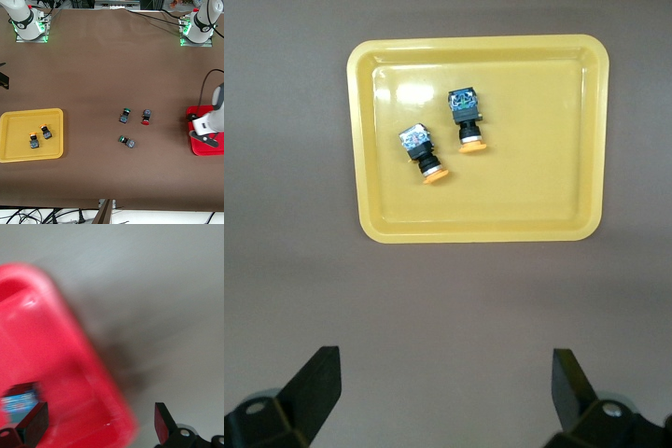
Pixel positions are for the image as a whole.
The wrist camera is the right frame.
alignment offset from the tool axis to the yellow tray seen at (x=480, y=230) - right 2.5 cm; up 1.2 cm
